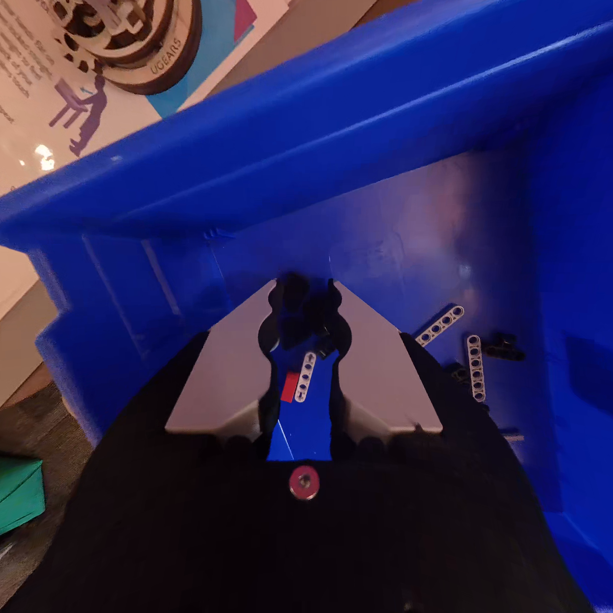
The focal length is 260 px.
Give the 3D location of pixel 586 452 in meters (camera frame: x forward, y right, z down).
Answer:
(0.153, 0.166, 0.087)

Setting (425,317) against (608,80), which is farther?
(425,317)

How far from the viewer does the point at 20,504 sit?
1173 mm

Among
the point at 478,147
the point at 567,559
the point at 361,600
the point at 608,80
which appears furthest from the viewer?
the point at 567,559

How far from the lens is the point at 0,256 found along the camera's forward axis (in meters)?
0.177

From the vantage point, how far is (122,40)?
114 mm

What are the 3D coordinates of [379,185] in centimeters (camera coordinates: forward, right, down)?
(14.5, 4.1, -6.8)

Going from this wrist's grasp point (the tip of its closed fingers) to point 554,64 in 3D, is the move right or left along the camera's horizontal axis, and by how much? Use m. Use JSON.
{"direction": "right", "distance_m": 0.069}

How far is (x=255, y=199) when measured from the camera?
109 millimetres

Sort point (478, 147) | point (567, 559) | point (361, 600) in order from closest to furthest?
point (361, 600)
point (478, 147)
point (567, 559)

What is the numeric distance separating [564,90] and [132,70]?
7.39 inches

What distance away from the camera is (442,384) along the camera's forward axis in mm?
75

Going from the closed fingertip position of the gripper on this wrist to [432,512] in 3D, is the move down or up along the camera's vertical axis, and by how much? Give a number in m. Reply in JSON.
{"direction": "down", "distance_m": 0.052}

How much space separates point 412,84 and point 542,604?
10.0 centimetres

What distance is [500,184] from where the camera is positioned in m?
0.139

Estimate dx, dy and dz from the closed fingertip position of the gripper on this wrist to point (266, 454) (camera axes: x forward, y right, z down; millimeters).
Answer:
(1, -24, 103)

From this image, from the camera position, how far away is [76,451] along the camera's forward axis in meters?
1.166

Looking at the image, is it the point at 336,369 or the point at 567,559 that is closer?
the point at 336,369

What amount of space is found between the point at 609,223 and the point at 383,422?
0.133 meters

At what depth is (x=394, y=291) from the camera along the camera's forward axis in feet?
0.524

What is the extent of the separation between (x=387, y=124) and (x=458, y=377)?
6.02 inches

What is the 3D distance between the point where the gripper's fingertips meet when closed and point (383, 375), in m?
0.086

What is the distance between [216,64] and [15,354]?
0.821 feet

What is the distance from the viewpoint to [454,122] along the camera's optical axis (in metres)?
0.092

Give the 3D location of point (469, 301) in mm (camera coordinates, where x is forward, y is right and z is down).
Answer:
(157, 99, -3)

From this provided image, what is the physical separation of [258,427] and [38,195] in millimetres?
80

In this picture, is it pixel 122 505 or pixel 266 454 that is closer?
pixel 122 505
